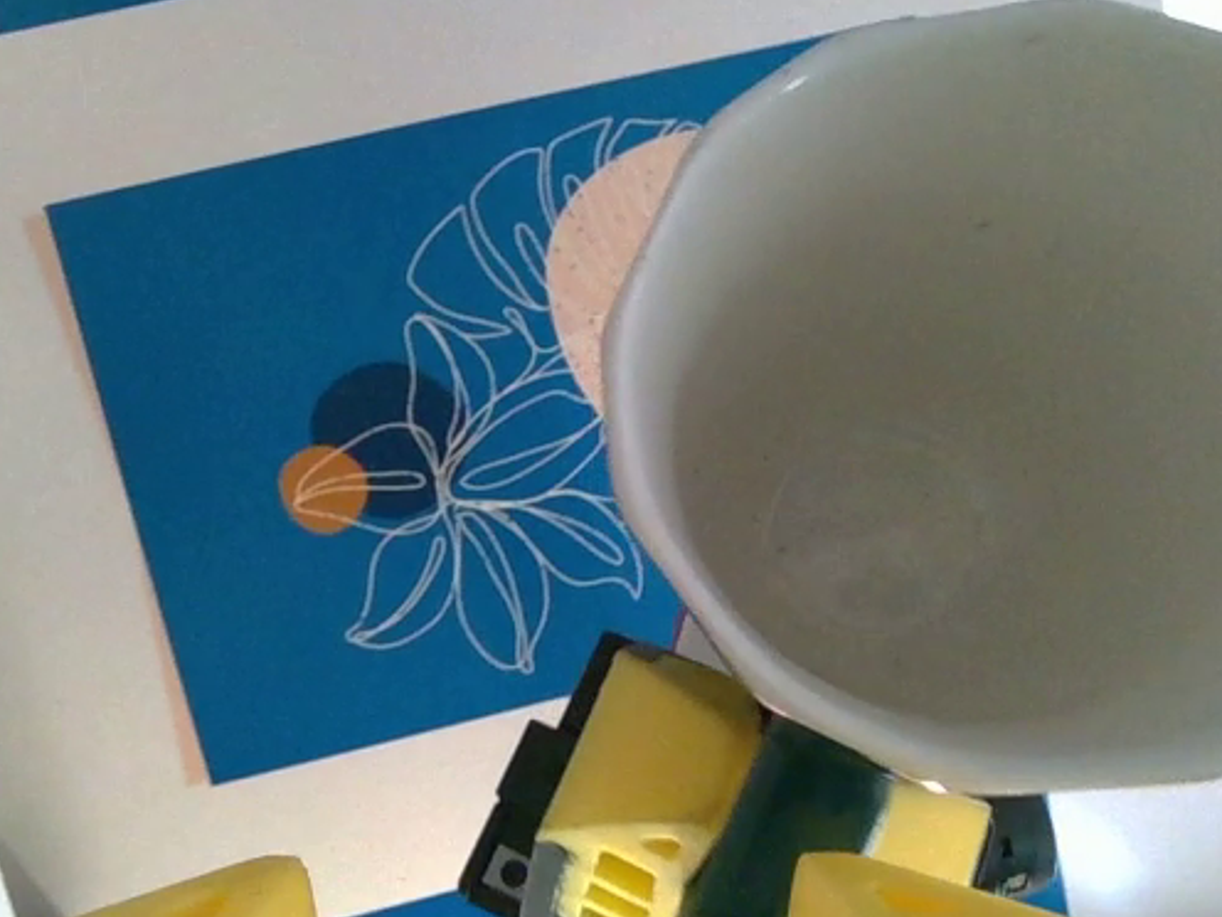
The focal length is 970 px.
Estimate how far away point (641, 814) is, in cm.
14.9
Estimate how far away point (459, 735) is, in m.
0.709
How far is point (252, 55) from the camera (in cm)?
64.6
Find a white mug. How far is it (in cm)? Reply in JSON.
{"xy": [964, 351], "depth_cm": 13.8}
